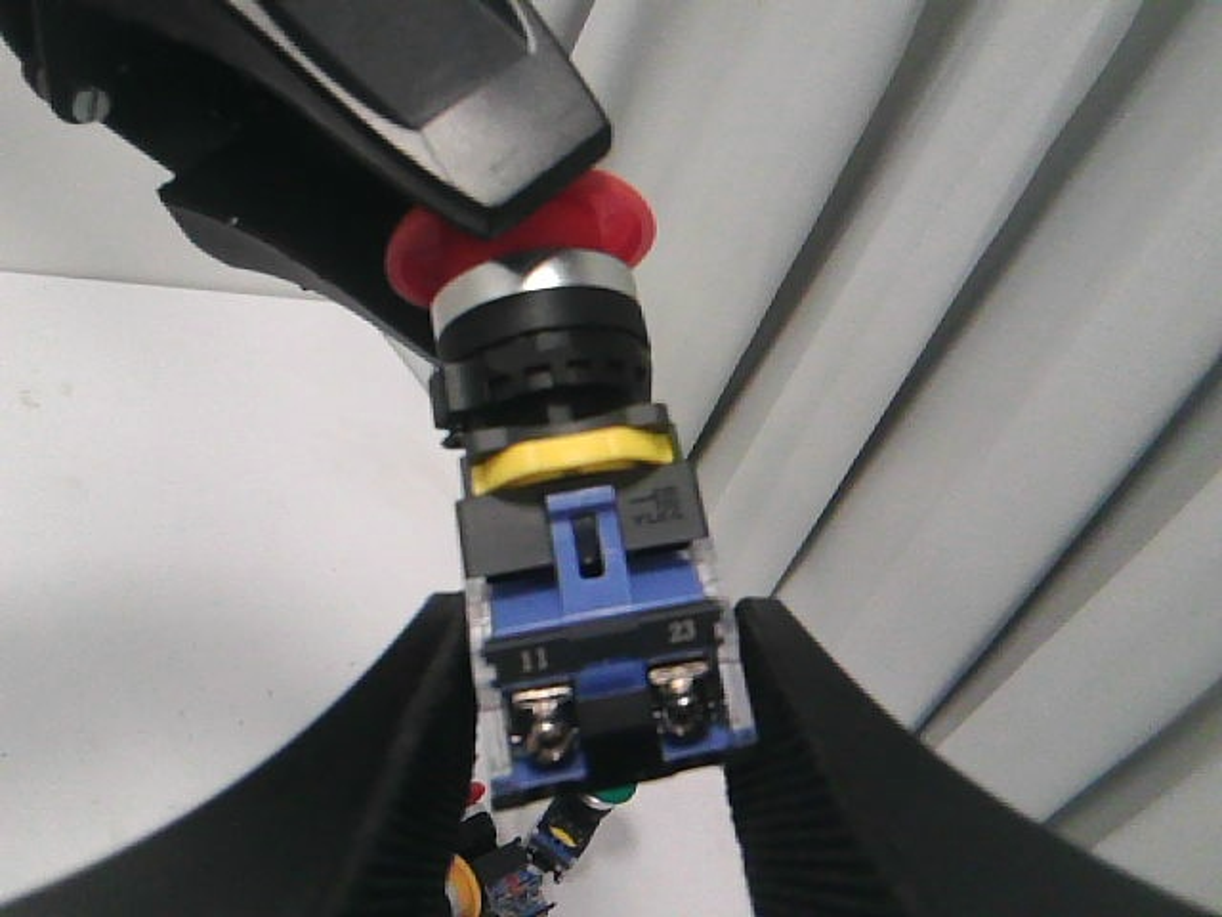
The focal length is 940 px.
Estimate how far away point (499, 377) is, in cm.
11.1
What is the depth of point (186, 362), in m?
0.74
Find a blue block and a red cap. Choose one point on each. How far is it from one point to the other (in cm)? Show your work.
Blue block: pixel (602, 648), depth ~ 10.1 cm
Red cap: pixel (518, 241), depth ~ 11.6 cm
Gap across the image ~ 4.8 cm
Depth gap = 11.6 - 10.1 = 1.5 cm
Distance = sqrt(gap across the image**2 + depth gap**2) = sqrt(4.8**2 + 1.5**2) = 5.0 cm
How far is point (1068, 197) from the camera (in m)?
0.48
